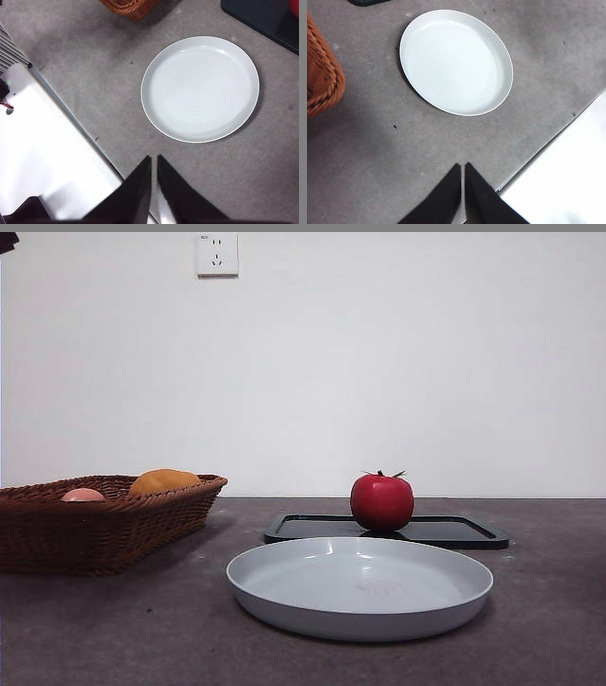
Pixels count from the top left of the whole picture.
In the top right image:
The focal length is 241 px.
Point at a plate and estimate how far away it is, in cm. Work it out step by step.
Location: (417, 32)
Endpoints: (406, 27), (505, 97)
Size in pixels = √((505 − 406)² + (97 − 27)²) = 121 px
Physical size ≈ 18.9 cm
Depth = focal length × physical size ÷ size in pixels = 241 × 18.9 ÷ 121 = 37.6 cm
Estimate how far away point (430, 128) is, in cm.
34.0
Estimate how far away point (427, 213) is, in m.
0.078
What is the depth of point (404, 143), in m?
0.320
